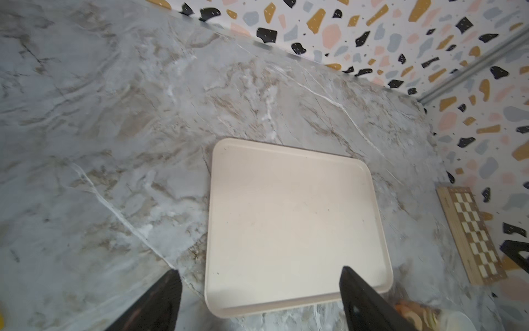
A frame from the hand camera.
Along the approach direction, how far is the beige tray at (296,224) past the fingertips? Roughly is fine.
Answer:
Still 21 cm.
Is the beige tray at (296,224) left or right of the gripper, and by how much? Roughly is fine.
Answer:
I'd say 7 cm to the right.
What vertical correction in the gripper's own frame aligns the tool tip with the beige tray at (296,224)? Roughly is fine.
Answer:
The gripper should go 15 cm down.
